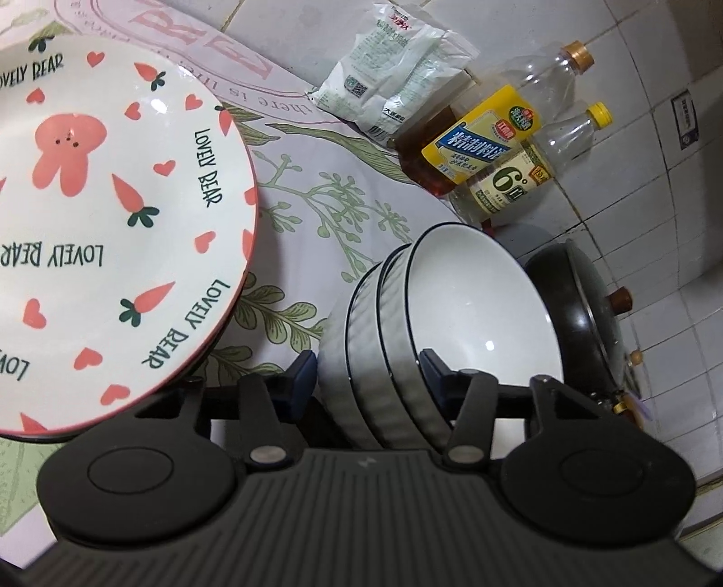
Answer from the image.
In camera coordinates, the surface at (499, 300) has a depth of 200mm.
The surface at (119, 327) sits 102mm from the camera.
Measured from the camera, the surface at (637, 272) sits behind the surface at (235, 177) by 482mm.
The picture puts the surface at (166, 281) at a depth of 123mm.
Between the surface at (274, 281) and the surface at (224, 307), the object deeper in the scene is the surface at (274, 281).
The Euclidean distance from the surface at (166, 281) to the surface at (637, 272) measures 908mm.
